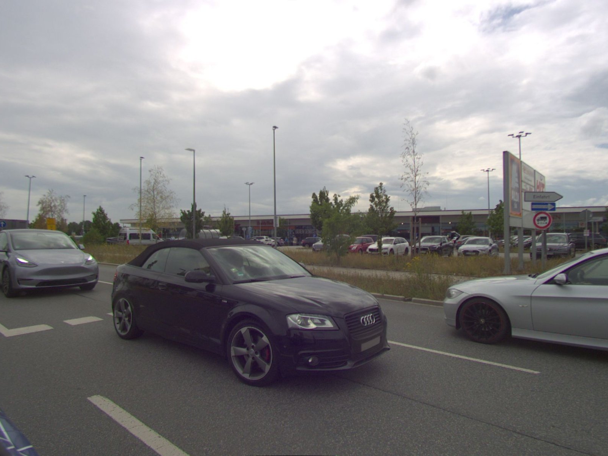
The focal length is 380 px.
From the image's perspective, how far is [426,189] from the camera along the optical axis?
17751mm

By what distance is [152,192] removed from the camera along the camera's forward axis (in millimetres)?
31431

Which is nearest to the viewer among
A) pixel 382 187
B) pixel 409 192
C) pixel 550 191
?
pixel 550 191

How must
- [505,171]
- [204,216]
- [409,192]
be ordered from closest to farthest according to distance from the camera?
[505,171], [409,192], [204,216]

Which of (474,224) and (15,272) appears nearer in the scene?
(15,272)

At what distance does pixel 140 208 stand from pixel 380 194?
1961 centimetres

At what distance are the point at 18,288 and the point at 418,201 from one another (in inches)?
595

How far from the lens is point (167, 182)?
31.6 metres

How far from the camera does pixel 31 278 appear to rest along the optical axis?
8.71 m

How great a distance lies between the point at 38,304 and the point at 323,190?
2241 centimetres

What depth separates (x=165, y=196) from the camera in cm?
3142

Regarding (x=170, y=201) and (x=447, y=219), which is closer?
(x=170, y=201)

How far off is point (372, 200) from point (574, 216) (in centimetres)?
6051

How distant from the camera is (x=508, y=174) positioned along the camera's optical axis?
14.4 meters

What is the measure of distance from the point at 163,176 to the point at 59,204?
17.8 metres

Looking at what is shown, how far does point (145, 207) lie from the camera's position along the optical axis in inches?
1197

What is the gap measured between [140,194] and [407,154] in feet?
74.4

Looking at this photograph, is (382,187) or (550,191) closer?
(550,191)

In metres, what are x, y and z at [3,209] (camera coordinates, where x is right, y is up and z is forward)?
(-40.05, 2.36, 49.50)

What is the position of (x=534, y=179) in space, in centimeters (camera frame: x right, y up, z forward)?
(1099, 226, 1832)

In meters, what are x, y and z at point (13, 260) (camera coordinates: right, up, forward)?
(-6.75, -0.72, 8.66)

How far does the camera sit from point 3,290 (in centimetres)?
888

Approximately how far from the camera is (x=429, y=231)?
74.9 metres
